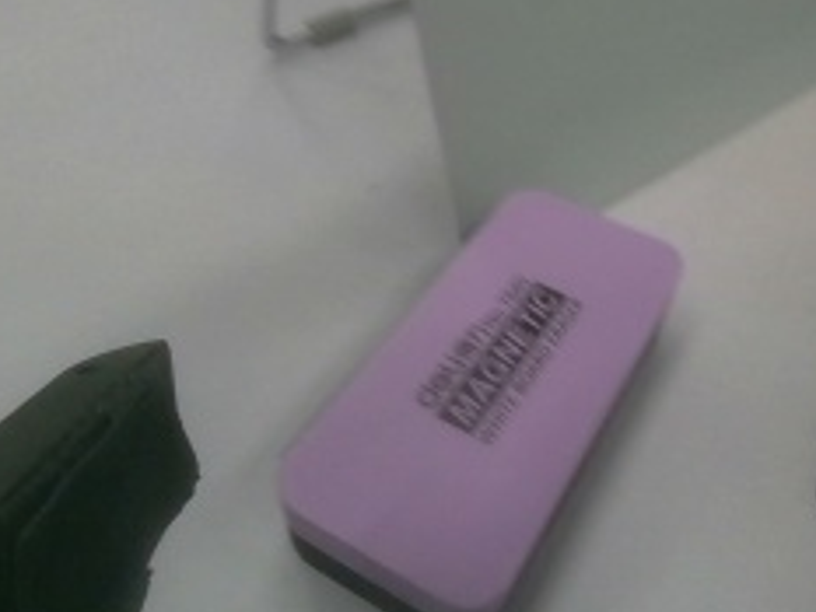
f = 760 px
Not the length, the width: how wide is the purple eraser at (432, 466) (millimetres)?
48 mm
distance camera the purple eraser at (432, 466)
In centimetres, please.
14.8 cm
